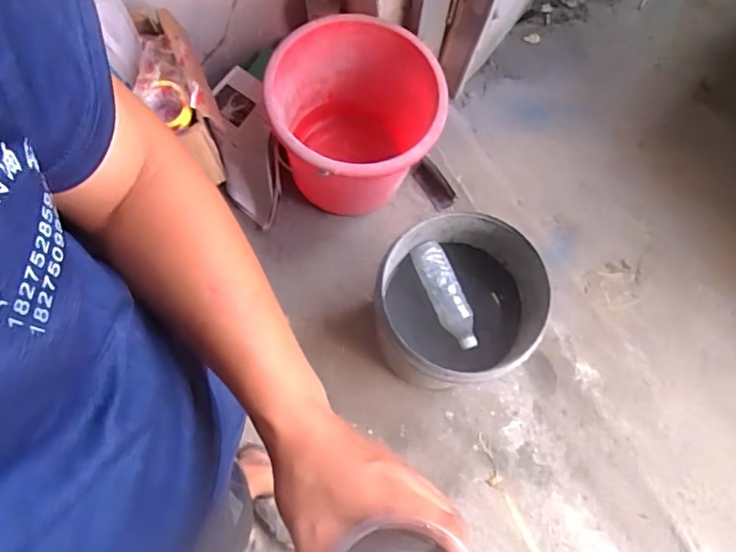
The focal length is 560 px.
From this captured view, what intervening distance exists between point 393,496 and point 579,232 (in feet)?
4.518

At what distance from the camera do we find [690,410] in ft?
4.393

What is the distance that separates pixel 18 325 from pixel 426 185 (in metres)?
1.271

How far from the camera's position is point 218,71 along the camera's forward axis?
1425mm

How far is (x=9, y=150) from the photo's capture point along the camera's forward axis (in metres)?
0.221

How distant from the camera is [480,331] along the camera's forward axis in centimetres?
119.2

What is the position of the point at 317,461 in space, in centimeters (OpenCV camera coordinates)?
(-3.0, 10.9, 33.0)

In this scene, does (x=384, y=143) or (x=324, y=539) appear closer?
(x=324, y=539)

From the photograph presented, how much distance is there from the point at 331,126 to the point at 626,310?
0.880m

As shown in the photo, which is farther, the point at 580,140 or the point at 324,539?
the point at 580,140

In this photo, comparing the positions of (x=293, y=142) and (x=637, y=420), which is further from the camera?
(x=637, y=420)

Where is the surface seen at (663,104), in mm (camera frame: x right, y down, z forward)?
(892, -517, 1694)

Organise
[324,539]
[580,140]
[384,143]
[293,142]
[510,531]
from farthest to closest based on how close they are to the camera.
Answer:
[580,140] → [384,143] → [510,531] → [293,142] → [324,539]

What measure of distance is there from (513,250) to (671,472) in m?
0.679

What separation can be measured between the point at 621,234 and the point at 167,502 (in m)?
1.471

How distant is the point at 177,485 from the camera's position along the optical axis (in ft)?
1.104

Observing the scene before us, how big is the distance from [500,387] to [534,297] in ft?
1.021

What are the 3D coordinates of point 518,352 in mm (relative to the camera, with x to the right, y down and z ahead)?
(267, 136, 998)

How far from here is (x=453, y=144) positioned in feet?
5.157

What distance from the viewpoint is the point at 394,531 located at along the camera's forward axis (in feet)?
1.045

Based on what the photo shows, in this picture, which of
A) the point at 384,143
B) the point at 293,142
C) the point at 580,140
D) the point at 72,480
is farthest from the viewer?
the point at 580,140

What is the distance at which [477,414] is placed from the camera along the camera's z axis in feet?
4.301

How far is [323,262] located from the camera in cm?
143.7
